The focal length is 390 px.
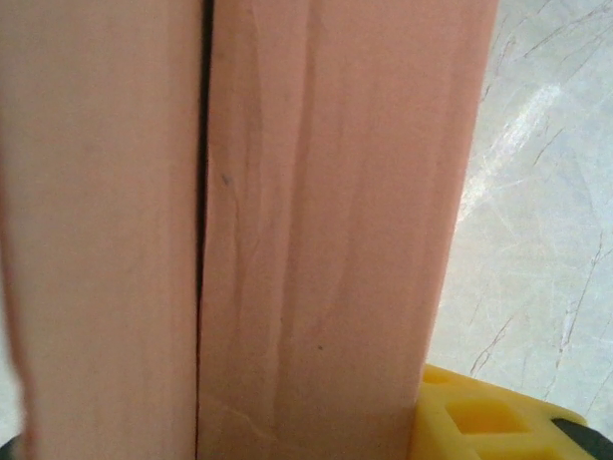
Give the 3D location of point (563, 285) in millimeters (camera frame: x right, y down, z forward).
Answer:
(116, 25, 176)

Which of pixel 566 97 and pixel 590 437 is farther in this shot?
pixel 566 97

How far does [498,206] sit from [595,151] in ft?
0.147

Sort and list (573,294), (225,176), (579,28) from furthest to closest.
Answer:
(573,294) → (579,28) → (225,176)

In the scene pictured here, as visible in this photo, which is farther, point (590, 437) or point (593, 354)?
point (593, 354)

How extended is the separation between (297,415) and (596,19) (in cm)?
18.1

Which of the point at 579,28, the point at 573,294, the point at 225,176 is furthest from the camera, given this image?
the point at 573,294

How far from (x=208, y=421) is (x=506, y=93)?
157 millimetres

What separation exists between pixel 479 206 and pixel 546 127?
41mm

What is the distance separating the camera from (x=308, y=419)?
0.212 feet

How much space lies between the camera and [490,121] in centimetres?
15.8

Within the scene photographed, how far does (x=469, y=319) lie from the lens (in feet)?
0.582

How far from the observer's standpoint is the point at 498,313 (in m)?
0.178

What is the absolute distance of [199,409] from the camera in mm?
68

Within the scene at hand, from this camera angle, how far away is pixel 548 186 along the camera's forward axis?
165 mm

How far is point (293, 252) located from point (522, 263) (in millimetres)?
152

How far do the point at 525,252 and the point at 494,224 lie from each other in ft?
0.067

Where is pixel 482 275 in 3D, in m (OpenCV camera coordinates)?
(0.078, 0.020, 0.173)

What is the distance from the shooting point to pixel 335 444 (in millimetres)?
66

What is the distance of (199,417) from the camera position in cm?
6.8

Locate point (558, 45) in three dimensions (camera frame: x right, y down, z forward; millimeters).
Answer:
(98, -72, 153)

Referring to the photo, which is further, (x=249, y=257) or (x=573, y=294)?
(x=573, y=294)

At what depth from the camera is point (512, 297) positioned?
0.176 metres
